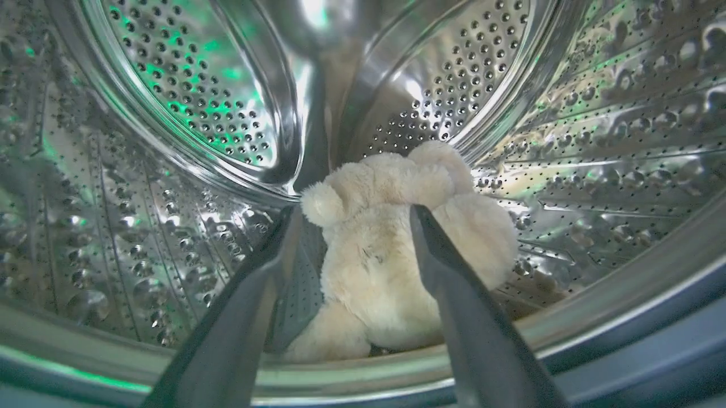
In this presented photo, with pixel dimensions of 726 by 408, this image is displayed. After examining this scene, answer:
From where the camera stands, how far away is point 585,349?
111 millimetres

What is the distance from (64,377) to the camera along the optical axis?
10.4 centimetres

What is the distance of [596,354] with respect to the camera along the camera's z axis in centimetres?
11.2

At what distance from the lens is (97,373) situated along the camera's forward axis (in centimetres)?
11.2

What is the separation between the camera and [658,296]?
101 millimetres

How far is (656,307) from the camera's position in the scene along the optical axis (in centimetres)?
10.1

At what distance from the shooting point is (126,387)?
11.4cm

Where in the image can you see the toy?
(385, 255)

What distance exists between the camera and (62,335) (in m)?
0.111
